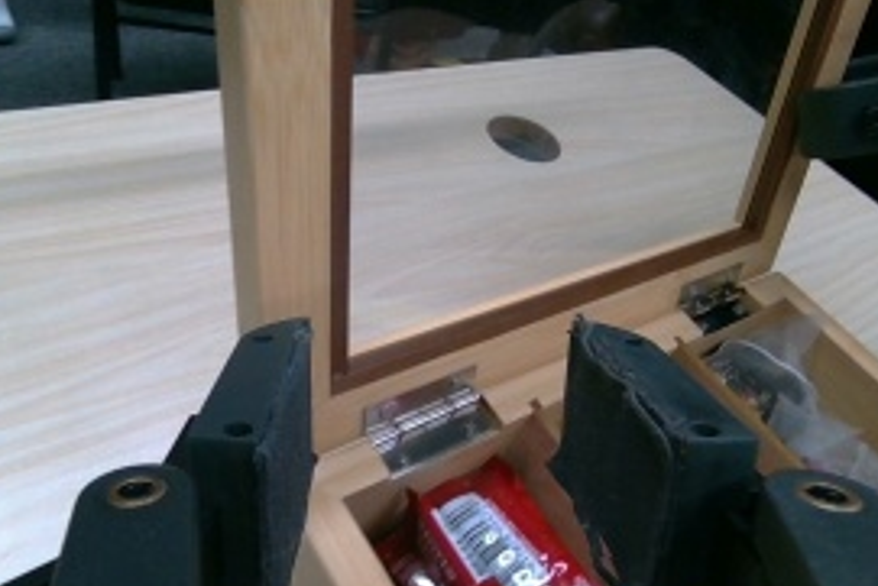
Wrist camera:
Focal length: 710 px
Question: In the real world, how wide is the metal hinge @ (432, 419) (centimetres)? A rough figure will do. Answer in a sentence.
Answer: The real width of the metal hinge @ (432, 419) is roughly 2 centimetres.

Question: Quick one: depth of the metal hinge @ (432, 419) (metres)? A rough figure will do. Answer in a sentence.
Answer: Relative to the camera, the metal hinge @ (432, 419) sits at a depth of 0.19 metres.

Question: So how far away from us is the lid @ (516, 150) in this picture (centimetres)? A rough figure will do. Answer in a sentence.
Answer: Relative to the camera, the lid @ (516, 150) sits at a depth of 18 centimetres.

